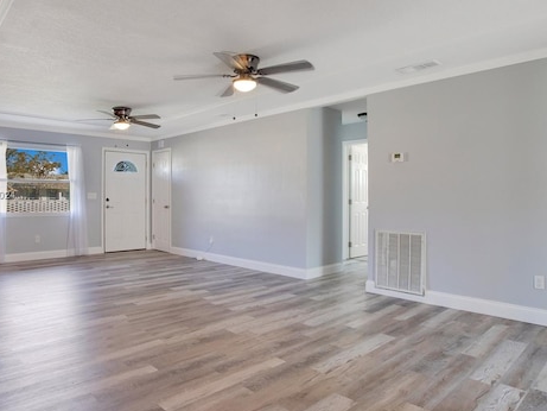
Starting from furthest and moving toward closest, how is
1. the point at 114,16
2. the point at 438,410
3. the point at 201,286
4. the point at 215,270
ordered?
the point at 215,270, the point at 201,286, the point at 114,16, the point at 438,410

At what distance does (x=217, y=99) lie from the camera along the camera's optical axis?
5.45 meters

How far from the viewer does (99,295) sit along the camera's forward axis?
15.2 feet

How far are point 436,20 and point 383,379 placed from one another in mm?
2708

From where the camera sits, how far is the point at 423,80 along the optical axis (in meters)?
4.54

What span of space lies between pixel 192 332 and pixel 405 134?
328 cm

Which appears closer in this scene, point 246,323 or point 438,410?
point 438,410

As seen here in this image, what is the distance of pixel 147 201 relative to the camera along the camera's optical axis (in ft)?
29.0

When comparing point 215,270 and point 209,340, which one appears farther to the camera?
point 215,270

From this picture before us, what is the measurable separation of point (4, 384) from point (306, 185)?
4250mm

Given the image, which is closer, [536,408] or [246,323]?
[536,408]

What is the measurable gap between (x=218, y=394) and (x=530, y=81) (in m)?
3.95

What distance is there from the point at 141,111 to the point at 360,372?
5.02m

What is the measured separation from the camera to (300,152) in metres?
5.80

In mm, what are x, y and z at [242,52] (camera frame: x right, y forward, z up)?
(-298, 3631, 1442)

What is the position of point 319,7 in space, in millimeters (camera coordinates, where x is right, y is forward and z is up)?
(332, 2848, 1447)

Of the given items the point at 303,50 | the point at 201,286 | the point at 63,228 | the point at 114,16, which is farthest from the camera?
the point at 63,228

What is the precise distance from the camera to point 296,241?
19.3ft

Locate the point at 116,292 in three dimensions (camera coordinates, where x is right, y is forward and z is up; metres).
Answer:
(-1.97, 4.76, -1.09)

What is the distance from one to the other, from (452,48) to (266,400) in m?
3.41

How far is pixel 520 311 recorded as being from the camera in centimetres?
400

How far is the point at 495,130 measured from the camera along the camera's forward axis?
410 centimetres

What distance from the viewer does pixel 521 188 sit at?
13.1ft
